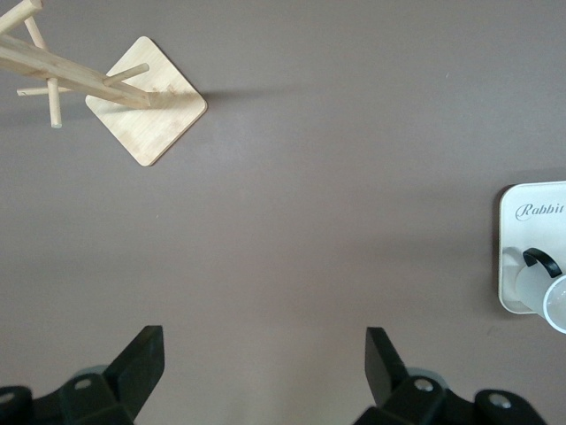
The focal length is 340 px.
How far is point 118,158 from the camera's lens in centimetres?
61.3

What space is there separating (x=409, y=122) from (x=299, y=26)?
23.8 cm

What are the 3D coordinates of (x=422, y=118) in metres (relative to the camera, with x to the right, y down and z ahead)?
(0.222, -0.159, 0.554)

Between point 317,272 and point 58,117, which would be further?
point 317,272

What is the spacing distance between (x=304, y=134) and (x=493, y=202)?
0.33 metres

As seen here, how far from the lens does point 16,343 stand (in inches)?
27.24

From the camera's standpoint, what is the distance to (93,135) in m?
0.61

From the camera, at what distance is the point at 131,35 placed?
22.77 inches

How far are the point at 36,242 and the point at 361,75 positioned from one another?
67.0cm

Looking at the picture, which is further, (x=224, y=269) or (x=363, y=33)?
(x=224, y=269)

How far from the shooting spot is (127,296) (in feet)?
2.14

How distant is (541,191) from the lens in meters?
0.55

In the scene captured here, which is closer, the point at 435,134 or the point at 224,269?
the point at 435,134

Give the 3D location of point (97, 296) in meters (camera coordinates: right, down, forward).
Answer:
(-0.364, 0.154, 0.658)

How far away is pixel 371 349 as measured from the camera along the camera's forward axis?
0.455 ft

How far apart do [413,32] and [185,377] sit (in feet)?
2.41

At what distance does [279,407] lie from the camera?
0.66m

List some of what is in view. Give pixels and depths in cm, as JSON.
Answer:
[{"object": "cup", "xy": [541, 293], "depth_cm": 50.1}, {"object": "stand", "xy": [146, 99], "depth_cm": 56.7}]
